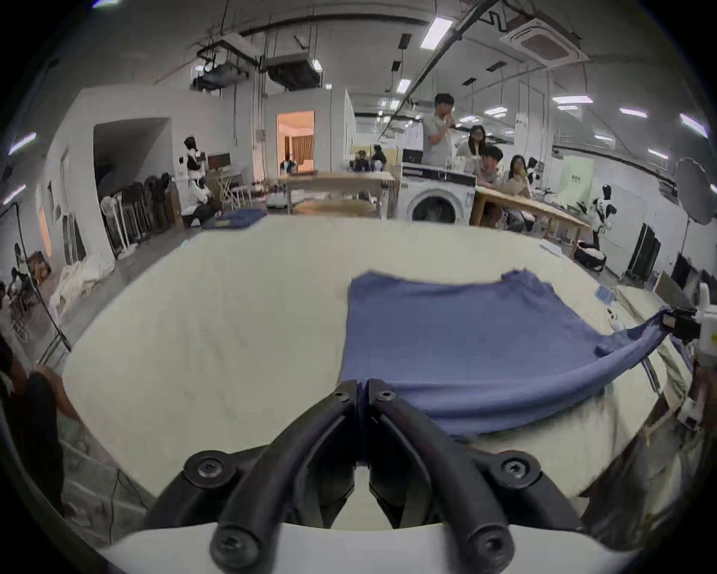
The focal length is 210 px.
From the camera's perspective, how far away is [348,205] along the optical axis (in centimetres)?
185.6

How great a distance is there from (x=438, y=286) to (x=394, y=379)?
0.271 metres

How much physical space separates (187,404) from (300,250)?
518mm

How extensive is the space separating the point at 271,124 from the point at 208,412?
6.979 metres

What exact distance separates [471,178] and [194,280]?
170.4 cm

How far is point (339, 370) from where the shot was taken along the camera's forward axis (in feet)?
0.988

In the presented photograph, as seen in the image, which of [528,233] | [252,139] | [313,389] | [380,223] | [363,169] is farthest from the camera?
[252,139]

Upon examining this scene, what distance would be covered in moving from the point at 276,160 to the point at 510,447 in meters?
6.929

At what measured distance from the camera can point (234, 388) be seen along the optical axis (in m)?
0.253

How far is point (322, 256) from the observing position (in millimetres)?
612

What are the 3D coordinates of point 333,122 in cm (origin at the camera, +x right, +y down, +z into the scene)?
(-71.0, -459.2, 475.3)

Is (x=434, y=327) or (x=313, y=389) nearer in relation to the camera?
(x=313, y=389)

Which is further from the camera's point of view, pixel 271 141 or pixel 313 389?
pixel 271 141

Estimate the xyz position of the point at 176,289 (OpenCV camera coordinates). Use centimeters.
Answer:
(-48.6, 0.5, 43.3)

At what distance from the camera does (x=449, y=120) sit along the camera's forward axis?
5.242ft

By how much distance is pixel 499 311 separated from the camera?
0.417 meters

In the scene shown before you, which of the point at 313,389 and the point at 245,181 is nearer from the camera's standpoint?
the point at 313,389

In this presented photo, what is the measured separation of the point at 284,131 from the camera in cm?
507.6

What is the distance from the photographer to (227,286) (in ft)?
1.510

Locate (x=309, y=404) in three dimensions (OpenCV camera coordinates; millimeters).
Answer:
(-66, 155, 252)

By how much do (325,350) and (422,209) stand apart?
4.641 ft

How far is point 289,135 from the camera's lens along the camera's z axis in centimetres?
516.7

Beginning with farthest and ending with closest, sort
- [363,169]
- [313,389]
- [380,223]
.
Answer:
[363,169] → [380,223] → [313,389]
